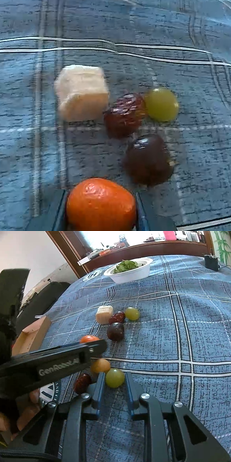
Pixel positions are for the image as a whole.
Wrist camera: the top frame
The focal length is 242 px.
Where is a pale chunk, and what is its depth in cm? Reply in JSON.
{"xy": [82, 92], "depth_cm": 13.6}
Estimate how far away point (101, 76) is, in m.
0.147
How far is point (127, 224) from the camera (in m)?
0.099
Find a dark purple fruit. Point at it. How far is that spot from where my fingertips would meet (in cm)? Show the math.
Where the fingertips would meet: pixel (101, 197), depth ≈ 13.1 cm
Dark purple fruit: pixel (149, 159), depth ≈ 12.7 cm
Forward = object depth - fingertip depth = 12.7 - 13.1 = -0.4 cm
Right of the fingertips ≈ 2.6 cm
Down from the fingertips ≈ -2.1 cm
Distance = sqrt(forward^2 + right^2 + down^2) = sqrt((-0.4)^2 + 2.6^2 + (-2.1)^2) = 3.4 cm
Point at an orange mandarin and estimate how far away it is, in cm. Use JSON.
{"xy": [100, 214], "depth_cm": 9.6}
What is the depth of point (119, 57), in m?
0.188
